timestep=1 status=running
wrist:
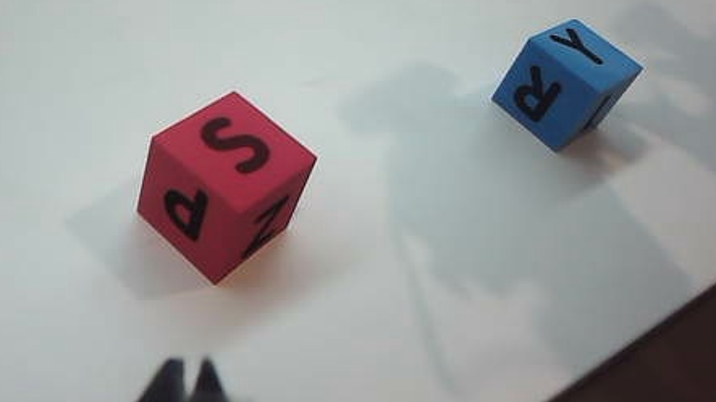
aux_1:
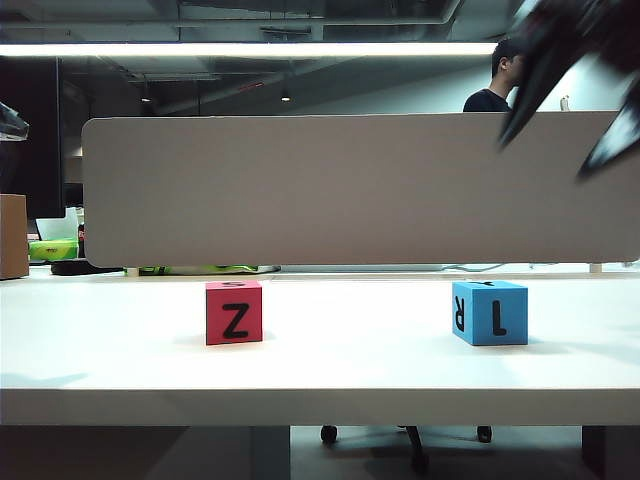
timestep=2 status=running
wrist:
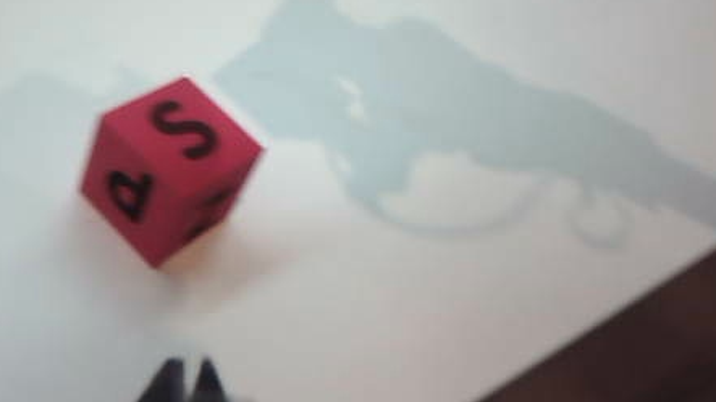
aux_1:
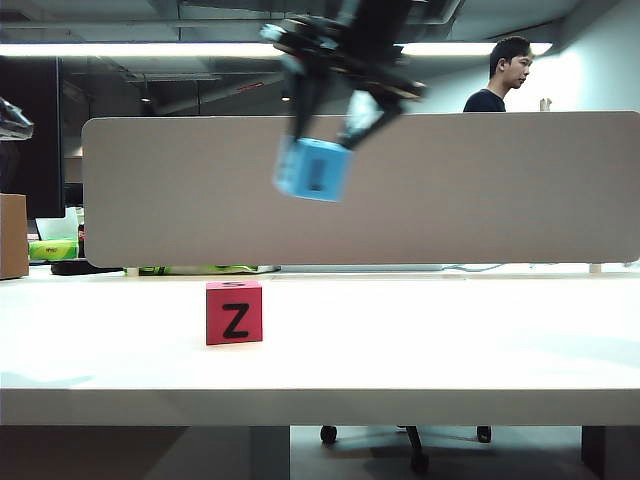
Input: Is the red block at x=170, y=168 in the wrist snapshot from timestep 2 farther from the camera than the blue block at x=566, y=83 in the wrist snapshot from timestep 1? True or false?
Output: False
